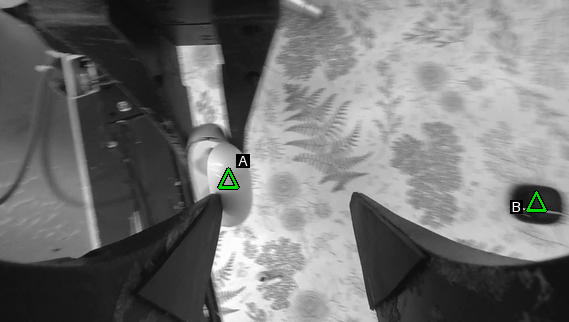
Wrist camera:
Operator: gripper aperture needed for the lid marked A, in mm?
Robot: about 22 mm
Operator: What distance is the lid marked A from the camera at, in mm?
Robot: about 147 mm
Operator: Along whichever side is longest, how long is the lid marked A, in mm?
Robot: about 45 mm
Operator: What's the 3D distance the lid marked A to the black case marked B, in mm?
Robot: about 355 mm
